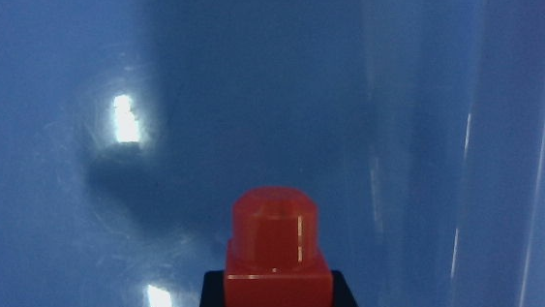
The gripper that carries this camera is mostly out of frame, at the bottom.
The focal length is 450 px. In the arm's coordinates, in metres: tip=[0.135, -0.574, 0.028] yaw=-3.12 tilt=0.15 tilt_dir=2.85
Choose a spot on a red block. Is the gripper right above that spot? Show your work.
Red block: at (276, 291)
Spot straight below the gripper: (256, 259)
Gap right in the picture ≈ -0.005 m, after correcting for the viewing angle (in raw pixels, the point is right of the landing spot)
Gap up in the picture ≈ 0.018 m, after correcting for the viewing angle (in raw pixels, the point is below the landing spot)
Picture right, in the arm's axes = (cos(yaw), sin(yaw)) = (cos(-3.12), sin(-3.12)) = (-1.000, -0.022)
Picture up, in the arm's axes = (-sin(yaw), cos(yaw)) = (0.022, -1.000)
Move = gap right · picture right + gap up · picture up = -0.005 · (-1.000, -0.022) + 0.018 · (0.022, -1.000) = (0.005, -0.018) m
Goal = tip + move = (0.135, -0.574) + (0.005, -0.018) = (0.140, -0.592) m
Length of the move = √(0.005² + (-0.018)²) = 0.019 m
Lined up (within 0.02 m)? 0.019 < 0.02, so yes
